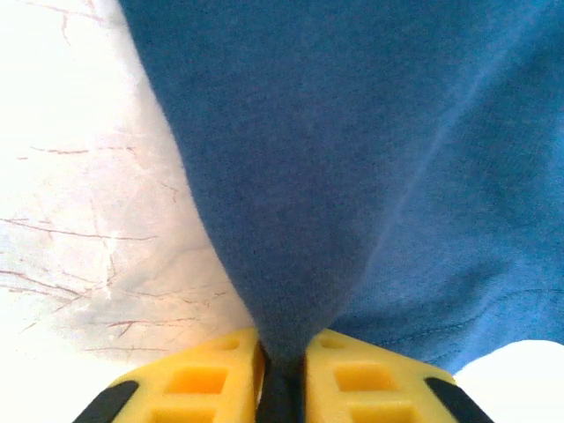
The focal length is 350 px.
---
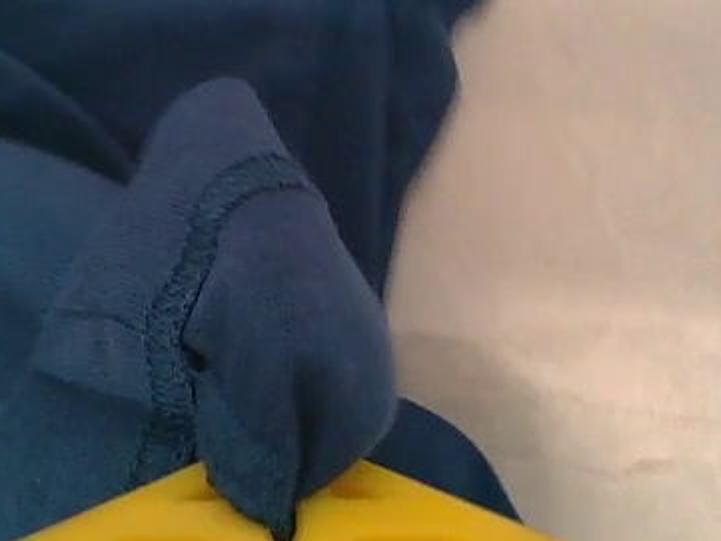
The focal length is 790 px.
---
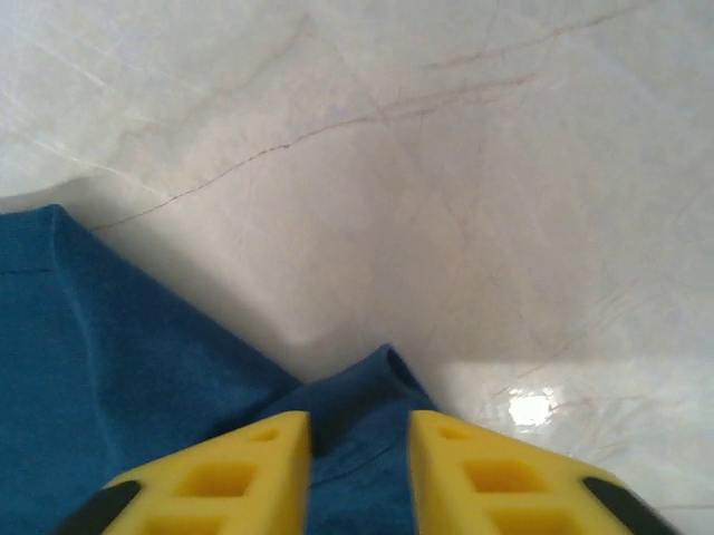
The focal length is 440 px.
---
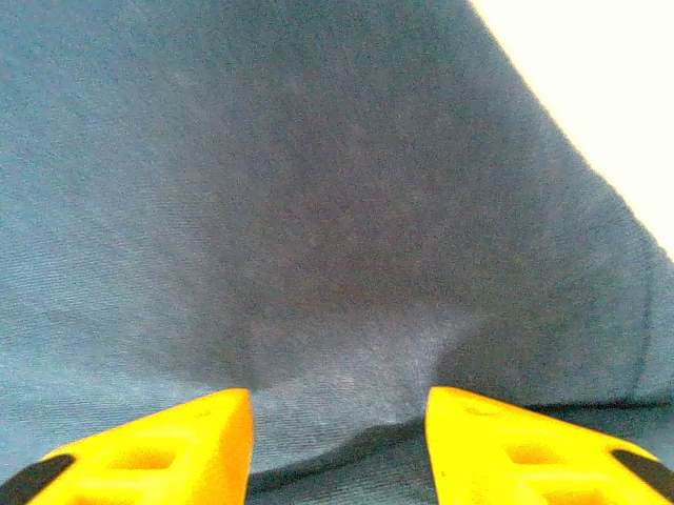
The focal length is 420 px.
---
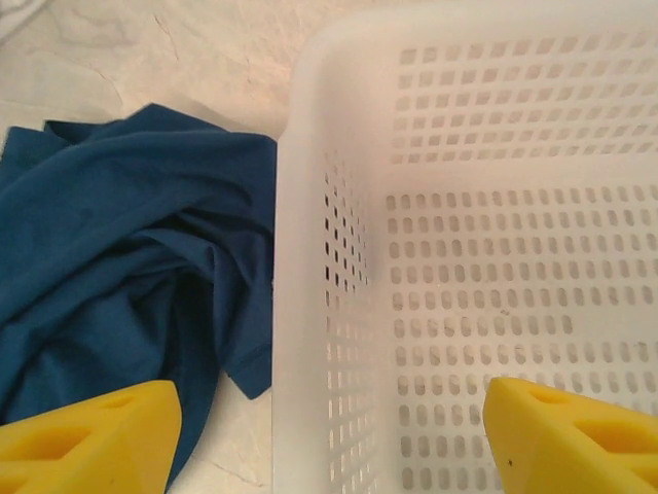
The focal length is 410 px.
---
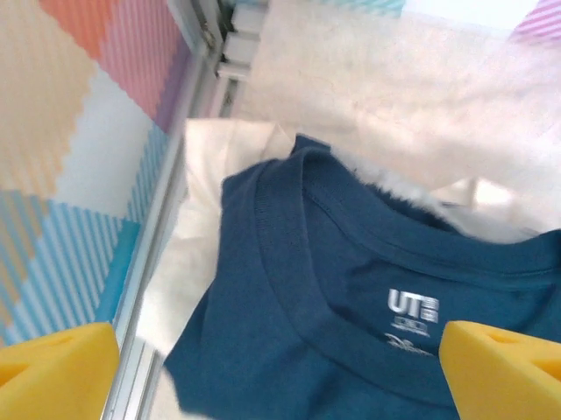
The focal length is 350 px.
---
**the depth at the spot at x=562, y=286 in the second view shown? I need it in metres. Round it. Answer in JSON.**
{"estimate_m": 0.20}

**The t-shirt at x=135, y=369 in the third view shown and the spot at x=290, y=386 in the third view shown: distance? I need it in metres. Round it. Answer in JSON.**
{"estimate_m": 0.04}

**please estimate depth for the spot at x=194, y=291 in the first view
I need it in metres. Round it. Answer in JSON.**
{"estimate_m": 0.08}

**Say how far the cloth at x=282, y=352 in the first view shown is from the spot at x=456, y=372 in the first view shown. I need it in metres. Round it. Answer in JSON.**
{"estimate_m": 0.07}

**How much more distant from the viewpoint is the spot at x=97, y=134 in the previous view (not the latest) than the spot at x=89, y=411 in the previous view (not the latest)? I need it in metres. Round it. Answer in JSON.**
{"estimate_m": 0.17}

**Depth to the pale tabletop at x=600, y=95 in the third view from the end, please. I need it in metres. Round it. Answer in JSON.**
{"estimate_m": 0.07}

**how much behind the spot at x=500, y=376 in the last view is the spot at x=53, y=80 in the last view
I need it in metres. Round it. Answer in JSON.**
{"estimate_m": 0.10}

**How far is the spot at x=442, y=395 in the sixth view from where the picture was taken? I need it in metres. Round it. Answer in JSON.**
{"estimate_m": 0.16}

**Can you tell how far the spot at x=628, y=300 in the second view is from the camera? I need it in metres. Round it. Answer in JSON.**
{"estimate_m": 0.20}

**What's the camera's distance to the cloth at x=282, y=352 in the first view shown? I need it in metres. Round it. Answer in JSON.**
{"estimate_m": 0.07}

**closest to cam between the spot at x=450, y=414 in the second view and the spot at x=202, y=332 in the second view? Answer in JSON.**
{"estimate": "spot at x=202, y=332 in the second view"}

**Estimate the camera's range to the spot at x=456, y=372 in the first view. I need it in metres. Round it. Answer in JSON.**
{"estimate_m": 0.11}

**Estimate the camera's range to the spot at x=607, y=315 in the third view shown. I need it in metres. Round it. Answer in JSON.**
{"estimate_m": 0.10}

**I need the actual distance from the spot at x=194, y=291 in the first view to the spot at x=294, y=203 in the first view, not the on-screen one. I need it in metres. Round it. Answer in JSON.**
{"estimate_m": 0.03}

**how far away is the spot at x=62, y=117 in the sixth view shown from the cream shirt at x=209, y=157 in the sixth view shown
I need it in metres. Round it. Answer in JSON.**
{"estimate_m": 0.08}

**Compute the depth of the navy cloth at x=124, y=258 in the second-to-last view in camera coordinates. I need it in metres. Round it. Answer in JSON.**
{"estimate_m": 0.21}

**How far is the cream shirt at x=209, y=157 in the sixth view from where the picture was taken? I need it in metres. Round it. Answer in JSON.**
{"estimate_m": 0.21}

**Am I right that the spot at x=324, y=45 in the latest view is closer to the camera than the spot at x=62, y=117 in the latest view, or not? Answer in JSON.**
{"estimate": false}

